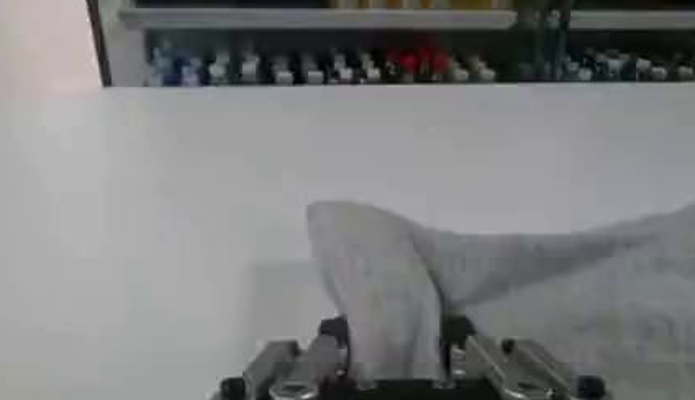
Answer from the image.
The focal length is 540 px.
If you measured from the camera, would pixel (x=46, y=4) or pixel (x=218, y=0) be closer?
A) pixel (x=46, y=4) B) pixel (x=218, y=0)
B
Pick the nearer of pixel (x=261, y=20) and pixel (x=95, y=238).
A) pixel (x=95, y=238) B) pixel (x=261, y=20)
A
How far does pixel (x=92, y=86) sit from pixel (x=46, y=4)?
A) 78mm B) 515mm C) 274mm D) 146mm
C
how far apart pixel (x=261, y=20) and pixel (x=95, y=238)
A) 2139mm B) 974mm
B
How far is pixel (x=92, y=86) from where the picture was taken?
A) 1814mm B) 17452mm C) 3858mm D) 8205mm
A
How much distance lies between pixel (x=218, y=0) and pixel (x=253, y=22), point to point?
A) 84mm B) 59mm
A
